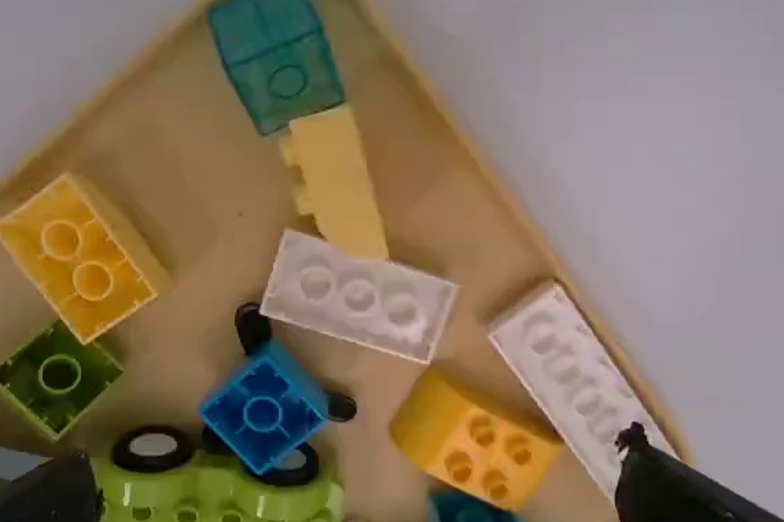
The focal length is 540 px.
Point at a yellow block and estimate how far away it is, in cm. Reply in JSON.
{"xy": [85, 256], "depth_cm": 17.7}
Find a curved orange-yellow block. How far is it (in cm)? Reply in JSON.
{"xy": [475, 438], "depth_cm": 19.9}
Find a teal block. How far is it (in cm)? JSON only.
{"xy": [278, 50], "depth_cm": 16.2}
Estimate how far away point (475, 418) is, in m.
0.199
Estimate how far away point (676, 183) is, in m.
0.205
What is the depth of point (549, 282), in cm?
19.9
